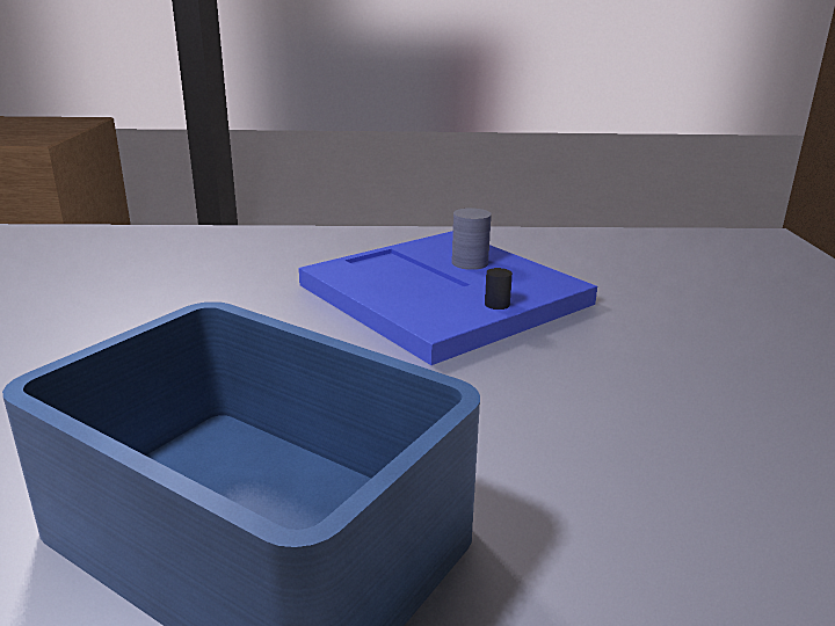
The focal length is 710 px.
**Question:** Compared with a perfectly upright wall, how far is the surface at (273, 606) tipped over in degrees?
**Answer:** 0

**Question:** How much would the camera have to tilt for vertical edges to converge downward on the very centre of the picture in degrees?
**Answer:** 66

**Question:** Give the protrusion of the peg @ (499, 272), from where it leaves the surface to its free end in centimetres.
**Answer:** 2.4

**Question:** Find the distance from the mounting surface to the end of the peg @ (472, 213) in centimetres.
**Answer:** 4.2

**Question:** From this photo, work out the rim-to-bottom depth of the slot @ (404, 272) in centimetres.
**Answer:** 0.4

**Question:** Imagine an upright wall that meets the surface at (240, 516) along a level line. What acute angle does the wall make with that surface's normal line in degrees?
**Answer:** 0

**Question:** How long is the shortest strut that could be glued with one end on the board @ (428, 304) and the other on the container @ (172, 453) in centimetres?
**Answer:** 11.5

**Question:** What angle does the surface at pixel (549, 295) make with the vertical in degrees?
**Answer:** 89

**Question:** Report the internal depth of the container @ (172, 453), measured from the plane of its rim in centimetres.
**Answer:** 6.4

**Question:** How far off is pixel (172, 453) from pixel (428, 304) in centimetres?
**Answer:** 21.4

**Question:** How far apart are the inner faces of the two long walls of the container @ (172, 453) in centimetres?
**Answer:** 10.1

